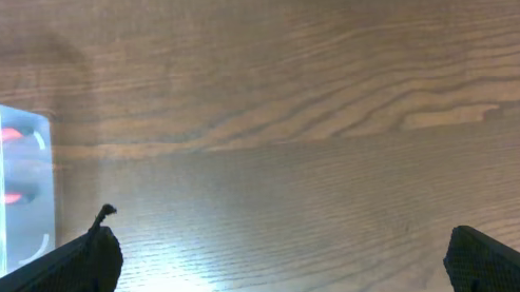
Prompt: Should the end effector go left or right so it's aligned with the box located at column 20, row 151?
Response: left

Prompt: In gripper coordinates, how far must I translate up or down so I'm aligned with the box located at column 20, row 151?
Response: down: 100 mm

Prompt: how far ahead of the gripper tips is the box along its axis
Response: 244 mm

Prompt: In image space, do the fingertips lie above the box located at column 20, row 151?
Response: no

